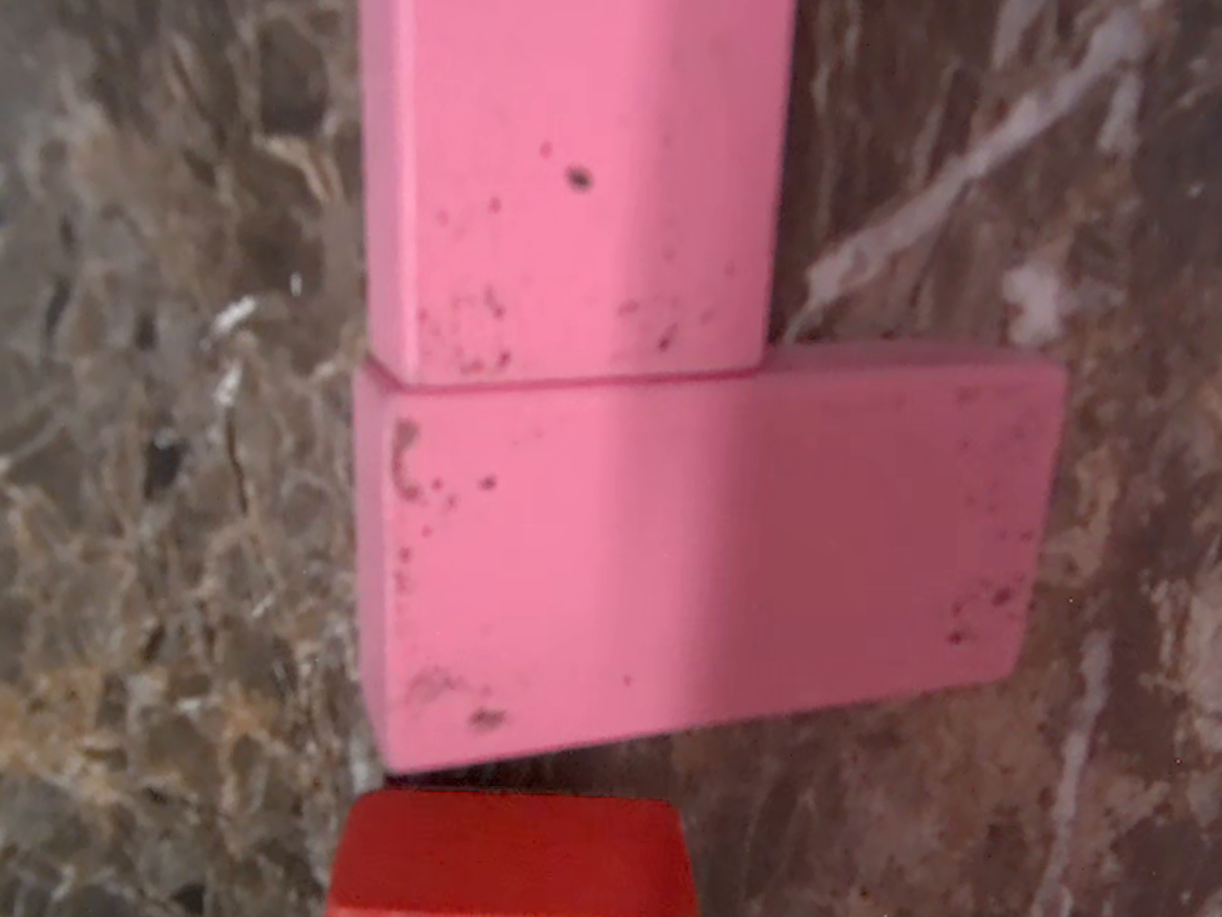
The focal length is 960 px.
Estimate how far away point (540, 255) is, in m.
0.068
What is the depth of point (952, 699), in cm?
11.1
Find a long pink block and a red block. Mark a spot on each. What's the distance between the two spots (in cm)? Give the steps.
Long pink block: at (638, 558), depth: about 7.7 cm
Red block: at (516, 914), depth: about 7.5 cm
Gap across the image: about 2.8 cm
Depth gap = 7.7 - 7.5 = 0.2 cm
Straight-line distance = sqrt(gap across the image^2 + depth gap^2) = sqrt(2.8^2 + 0.2^2) = 2.8 cm
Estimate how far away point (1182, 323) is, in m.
0.105
